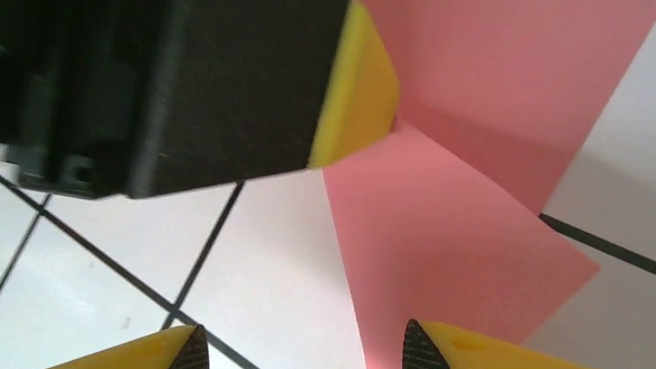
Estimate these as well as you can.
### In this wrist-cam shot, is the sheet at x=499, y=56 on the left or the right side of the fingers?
right

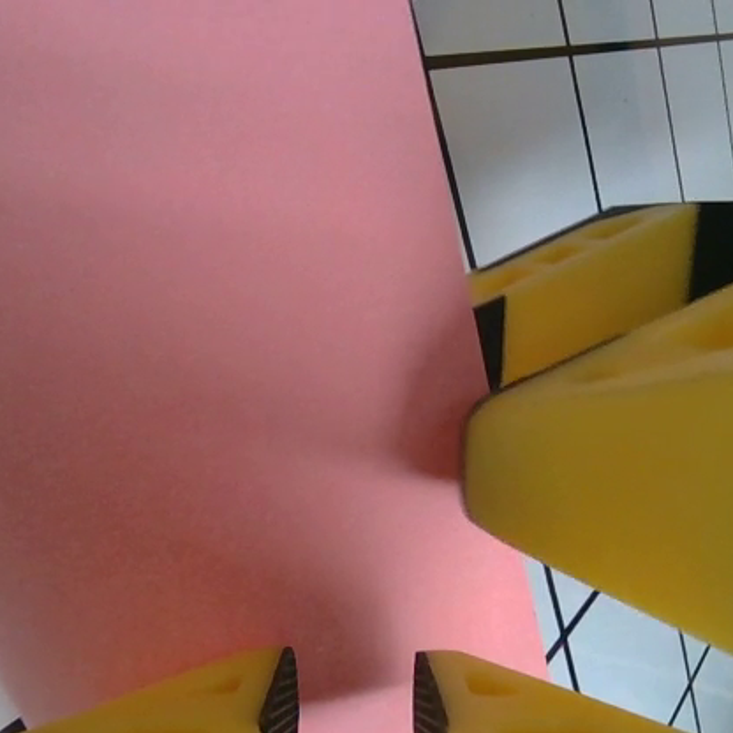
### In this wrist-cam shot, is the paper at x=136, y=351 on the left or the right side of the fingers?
left

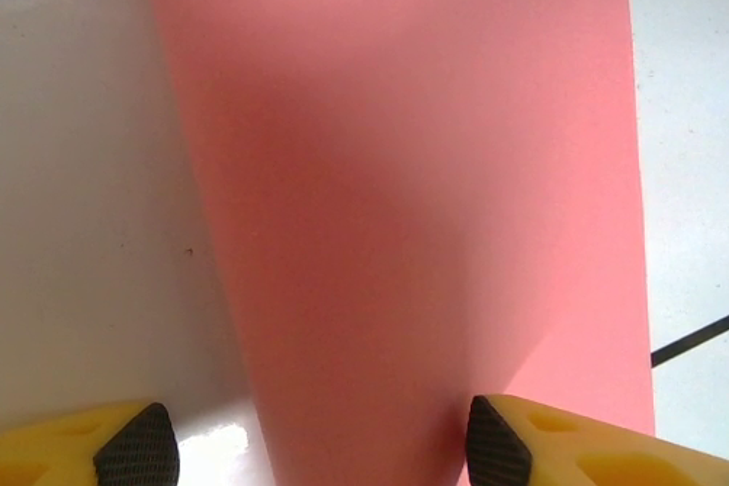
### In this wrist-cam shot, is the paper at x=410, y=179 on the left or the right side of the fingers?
right

